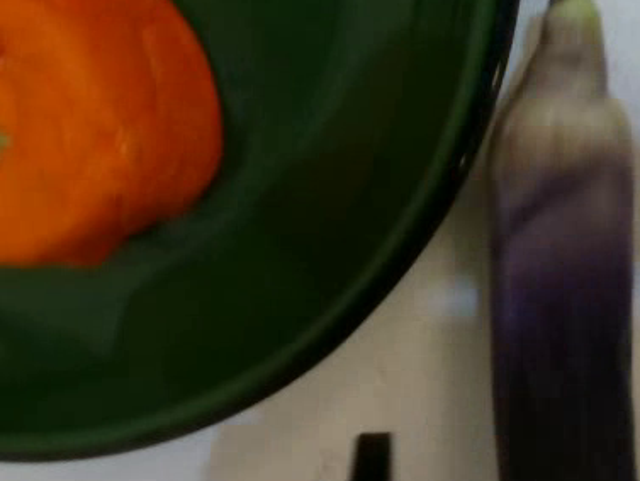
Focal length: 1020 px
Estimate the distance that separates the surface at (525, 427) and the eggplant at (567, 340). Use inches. Looks like 0.8 in.
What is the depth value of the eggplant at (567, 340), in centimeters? That's 19.8 cm.
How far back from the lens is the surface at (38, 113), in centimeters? 19.5 cm from the camera.
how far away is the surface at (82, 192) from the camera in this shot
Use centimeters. Maybe 19.9 cm.
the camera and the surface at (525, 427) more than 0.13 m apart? yes
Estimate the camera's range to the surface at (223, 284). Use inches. Close to 9.4 in.
